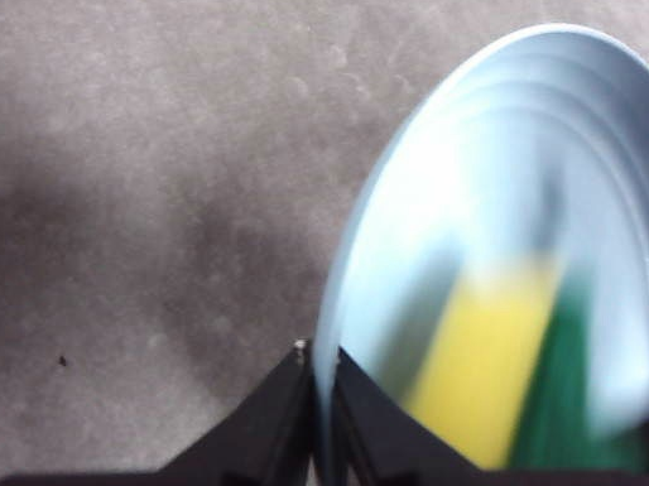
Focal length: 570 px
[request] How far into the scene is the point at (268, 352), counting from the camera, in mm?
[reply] roughly 260 millimetres
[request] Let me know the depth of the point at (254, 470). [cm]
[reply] roughly 7.8 centimetres
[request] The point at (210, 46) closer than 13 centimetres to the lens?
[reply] nope
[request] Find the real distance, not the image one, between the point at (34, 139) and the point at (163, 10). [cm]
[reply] roughly 10.4 centimetres
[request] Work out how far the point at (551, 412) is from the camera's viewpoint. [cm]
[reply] roughly 18.9 centimetres
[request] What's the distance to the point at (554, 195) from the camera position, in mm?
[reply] roughly 195 millimetres
